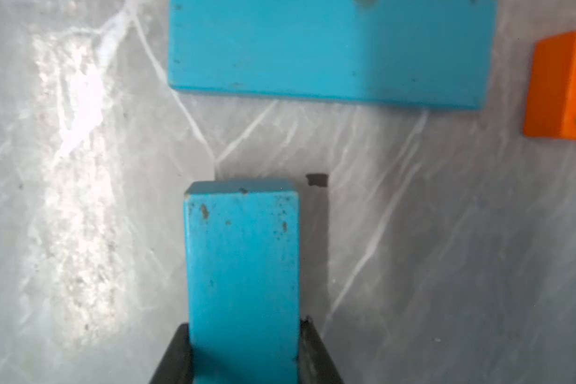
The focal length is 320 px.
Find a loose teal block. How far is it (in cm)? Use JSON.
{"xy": [331, 38], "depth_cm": 8.5}
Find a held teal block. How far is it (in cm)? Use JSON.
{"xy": [242, 257], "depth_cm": 8.0}
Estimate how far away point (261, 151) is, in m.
0.10
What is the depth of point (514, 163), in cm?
10.5
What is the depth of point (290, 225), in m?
0.08
